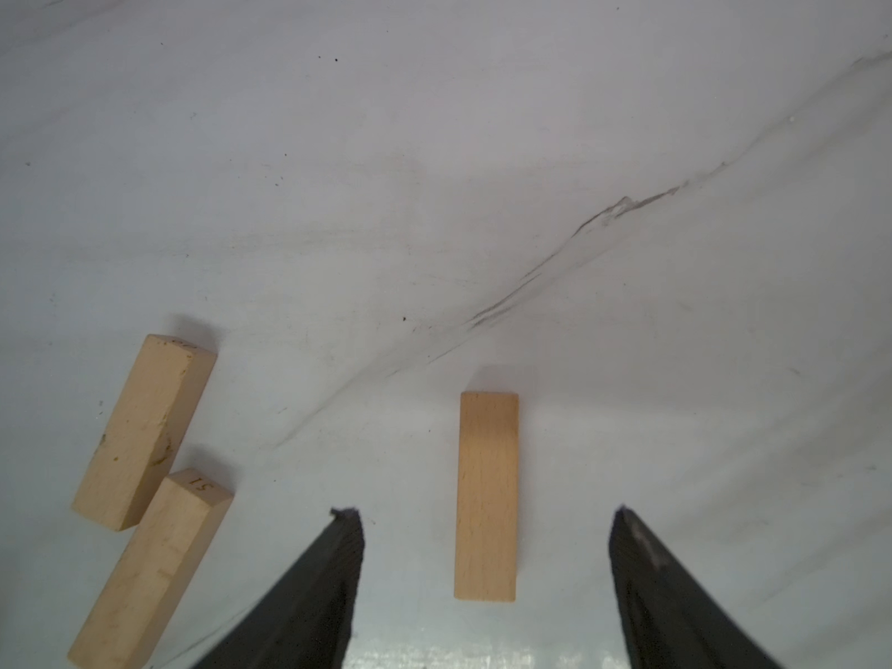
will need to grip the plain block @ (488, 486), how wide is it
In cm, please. Something like 2.4 cm.
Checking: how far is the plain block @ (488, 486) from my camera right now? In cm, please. About 15.3 cm from the camera.
